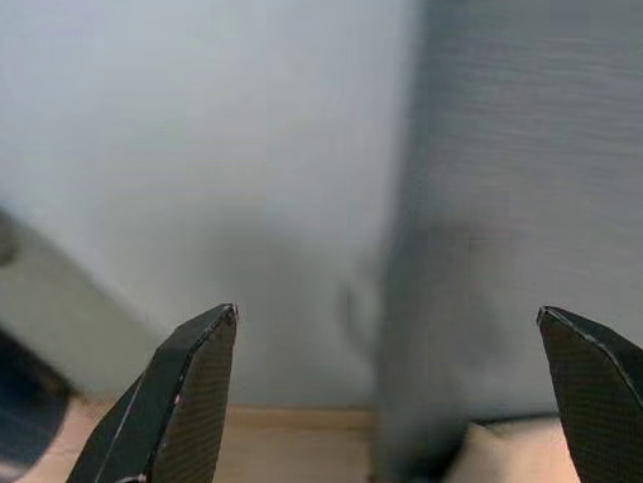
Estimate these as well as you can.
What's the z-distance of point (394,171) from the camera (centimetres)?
29.4 cm

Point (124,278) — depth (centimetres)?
43.1 cm

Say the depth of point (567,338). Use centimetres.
9.8 cm

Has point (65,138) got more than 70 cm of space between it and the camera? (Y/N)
N

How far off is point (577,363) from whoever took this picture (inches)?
3.7 in

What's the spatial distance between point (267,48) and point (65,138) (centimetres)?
13.7 cm

